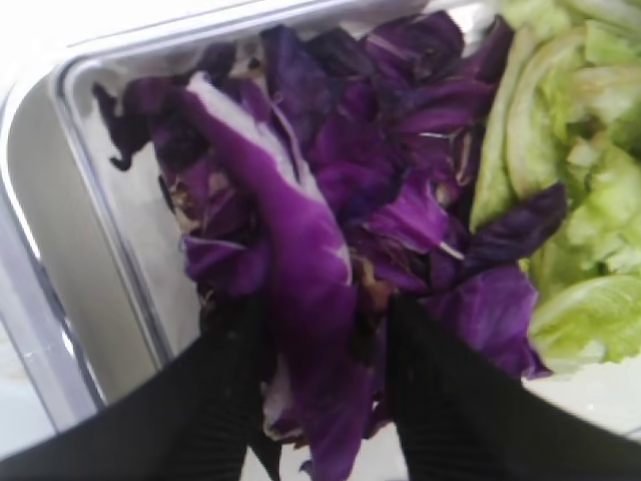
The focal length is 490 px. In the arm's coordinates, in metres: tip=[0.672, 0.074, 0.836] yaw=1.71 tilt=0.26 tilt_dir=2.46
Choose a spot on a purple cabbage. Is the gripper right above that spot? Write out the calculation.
Purple cabbage: at (300, 231)
Spot straight below the gripper: (325, 330)
Offset right in the image ≈ -0.006 m
Offset up in the image ≈ 0.026 m
Image right, in the arm's axes = (cos(yaw), sin(yaw)) = (cos(1.71), sin(1.71)) = (-0.139, 0.990)
Image up, in the arm's axes = (-sin(yaw), cos(yaw)) = (-0.990, -0.139)
Move = offset right × image right + offset up × image up = -0.006 × (-0.139, 0.990) + 0.026 × (-0.990, -0.139) = (-0.025, -0.010) m
Target = tip + move = (0.672, 0.074) + (-0.025, -0.010) = (0.647, 0.064) m
Distance to move = √((-0.025)² + (-0.010)²) = 0.027 m
Lined up (within 0.02 m)? 0.027 ≥ 0.02, so no
